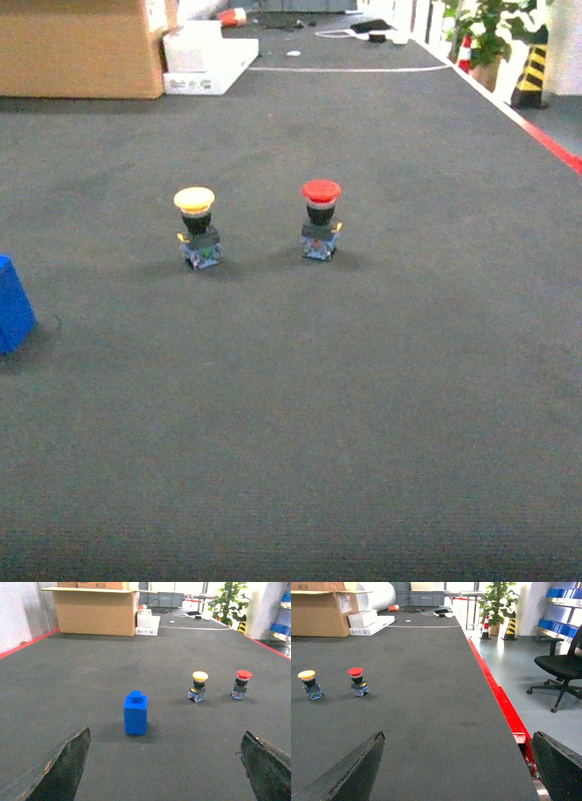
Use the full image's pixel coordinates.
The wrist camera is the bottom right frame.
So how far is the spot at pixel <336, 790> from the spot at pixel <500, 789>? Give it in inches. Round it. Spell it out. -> Twelve inches.
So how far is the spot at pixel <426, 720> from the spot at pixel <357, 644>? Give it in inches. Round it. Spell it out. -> Thirty-one inches.
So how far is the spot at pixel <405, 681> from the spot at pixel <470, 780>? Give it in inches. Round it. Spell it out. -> Sixteen inches.
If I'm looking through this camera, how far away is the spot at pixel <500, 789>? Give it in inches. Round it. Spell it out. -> Twelve inches.
